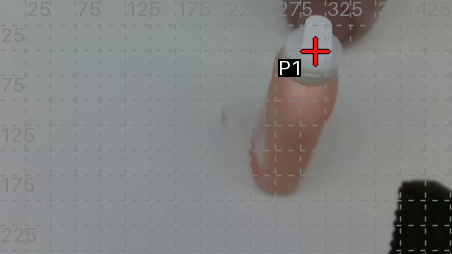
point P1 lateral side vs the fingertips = right
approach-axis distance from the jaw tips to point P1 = 19 cm
